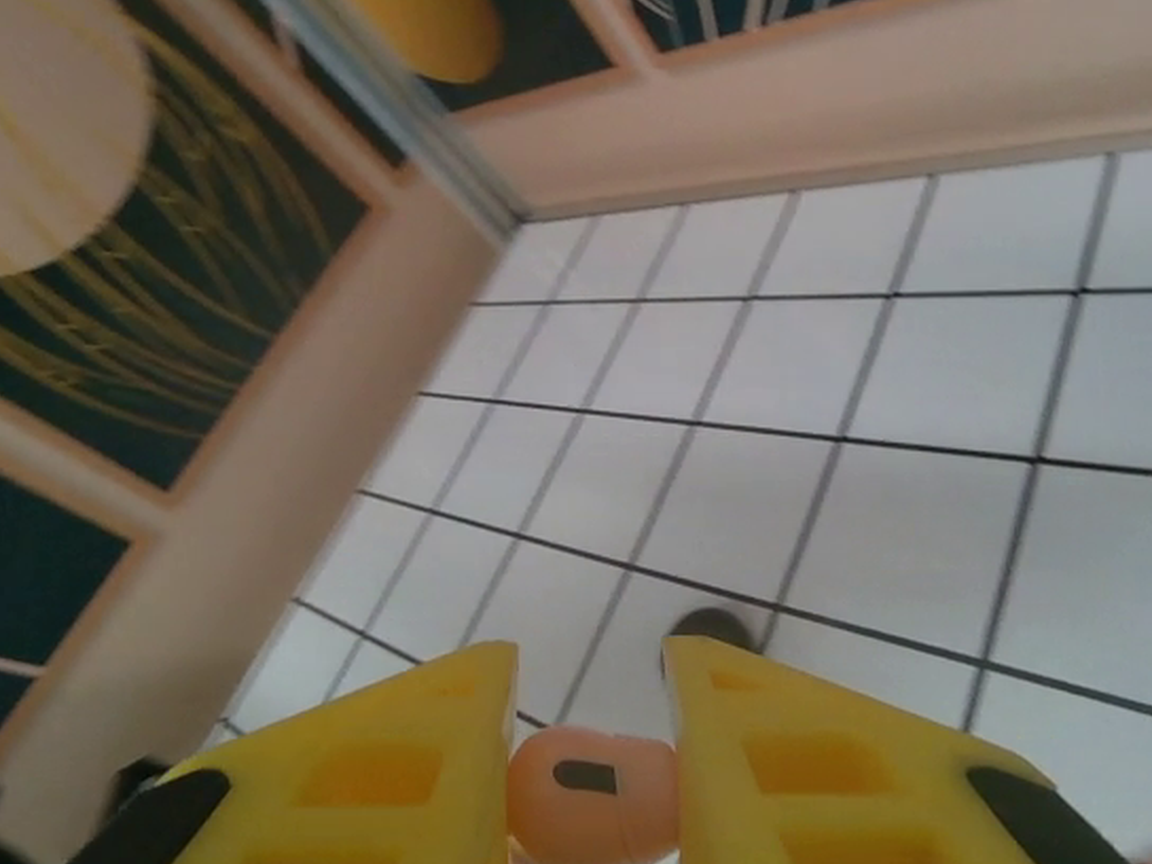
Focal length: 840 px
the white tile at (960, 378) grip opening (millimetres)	89
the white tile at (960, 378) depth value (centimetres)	43.7
